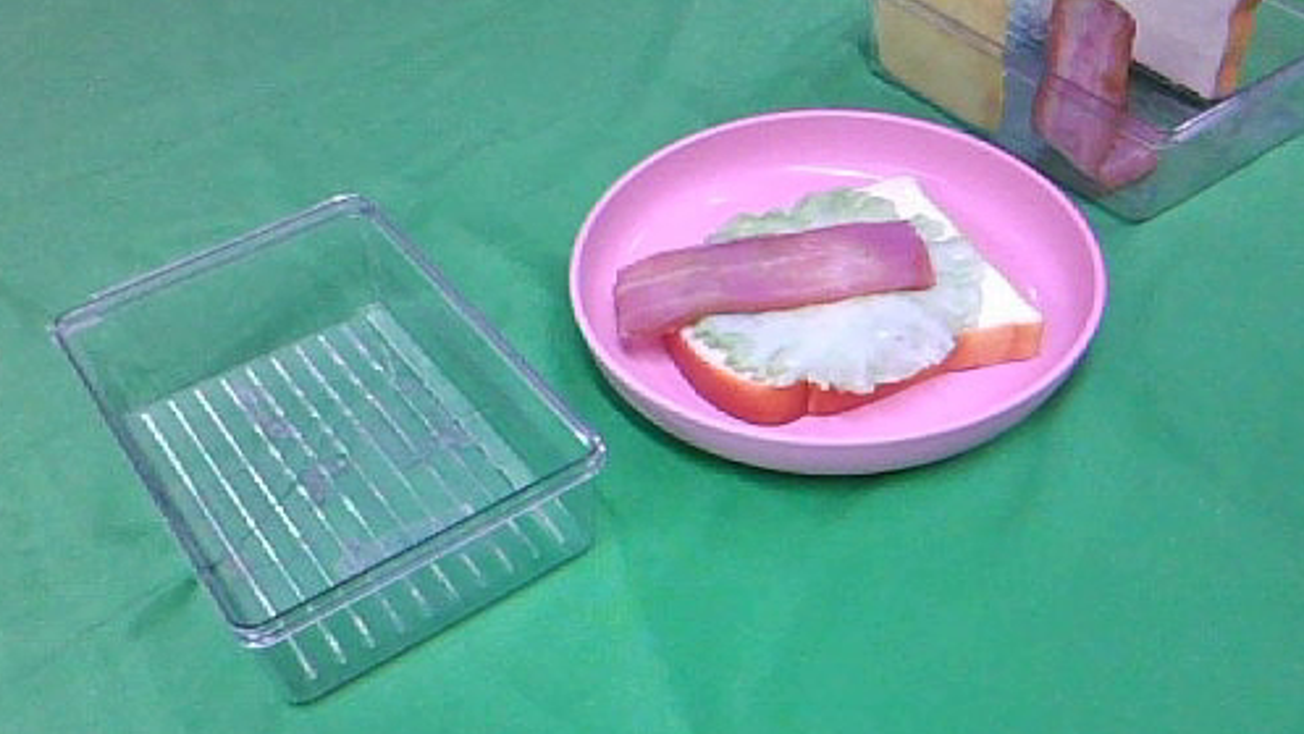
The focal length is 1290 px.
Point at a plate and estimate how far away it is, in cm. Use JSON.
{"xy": [743, 166], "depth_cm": 58.2}
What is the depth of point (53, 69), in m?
0.708
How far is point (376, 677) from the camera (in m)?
0.434
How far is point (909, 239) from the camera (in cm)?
51.6
